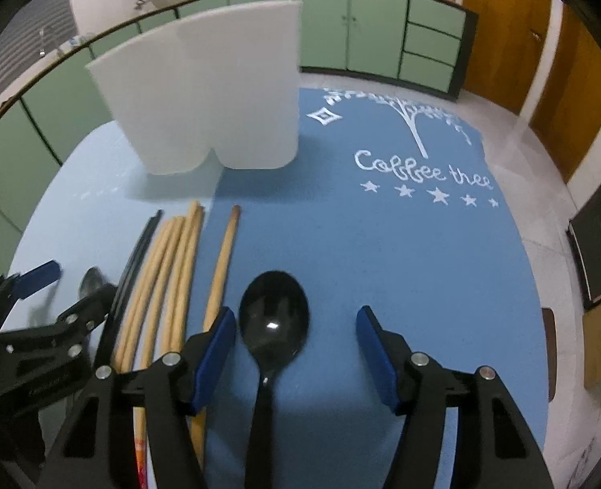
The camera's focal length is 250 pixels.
Checking: how far is the black spoon @ (273, 314) from my camera right now?
A: 6.2 cm
B: 3.6 cm
C: 10.7 cm
D: 2.1 cm
Answer: C: 10.7 cm
Report the depth value at the mat @ (395, 249).
A: 4.8 cm
B: 2.8 cm
C: 8.2 cm
D: 14.3 cm
Answer: D: 14.3 cm
Compute the depth difference, the surface at (220, 134) minus the surface at (254, 105).
A: 0.6 cm
B: 4.8 cm
C: 2.4 cm
D: 1.2 cm
Answer: C: 2.4 cm
What's the range from the camera to the white two-lobed utensil holder @ (211, 97)?
A: 7.6 cm
B: 12.8 cm
Answer: B: 12.8 cm
